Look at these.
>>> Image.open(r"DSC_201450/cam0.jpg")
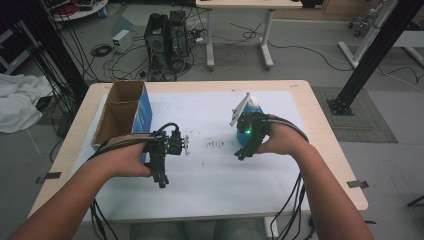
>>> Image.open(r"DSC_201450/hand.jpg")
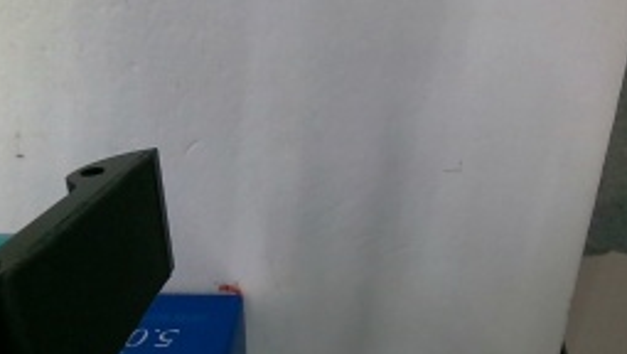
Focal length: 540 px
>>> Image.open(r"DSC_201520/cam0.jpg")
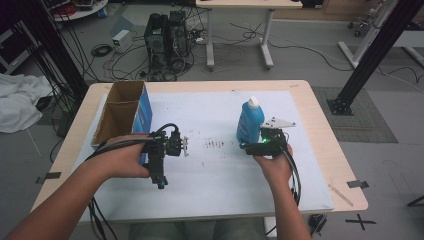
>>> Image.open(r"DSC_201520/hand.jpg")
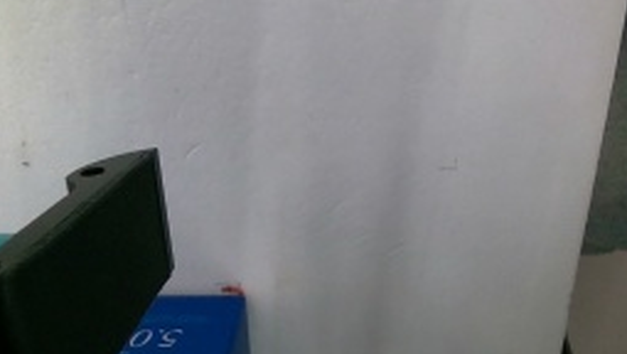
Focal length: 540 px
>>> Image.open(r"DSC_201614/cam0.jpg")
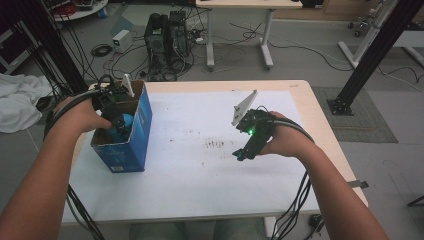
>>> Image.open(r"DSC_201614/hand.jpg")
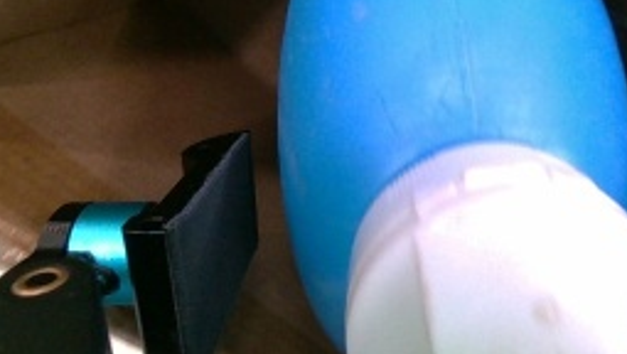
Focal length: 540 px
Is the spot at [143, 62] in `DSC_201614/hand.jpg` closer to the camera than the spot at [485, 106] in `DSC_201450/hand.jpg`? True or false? True
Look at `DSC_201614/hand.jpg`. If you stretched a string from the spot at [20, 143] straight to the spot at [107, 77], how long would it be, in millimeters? 42 millimeters
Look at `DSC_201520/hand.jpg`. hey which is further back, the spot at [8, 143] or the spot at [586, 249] The spot at [586, 249]
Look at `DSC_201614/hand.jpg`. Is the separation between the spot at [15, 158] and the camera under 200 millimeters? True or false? True
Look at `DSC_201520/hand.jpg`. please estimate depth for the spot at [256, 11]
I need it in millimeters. 191 millimeters
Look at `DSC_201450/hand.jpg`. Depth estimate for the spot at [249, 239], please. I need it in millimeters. 217 millimeters
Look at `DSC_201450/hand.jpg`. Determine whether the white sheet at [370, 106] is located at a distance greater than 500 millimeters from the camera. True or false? False
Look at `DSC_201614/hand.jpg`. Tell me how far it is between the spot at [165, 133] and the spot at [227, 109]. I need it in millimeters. 39 millimeters
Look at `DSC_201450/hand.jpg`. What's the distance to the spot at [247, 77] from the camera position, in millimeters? 195 millimeters
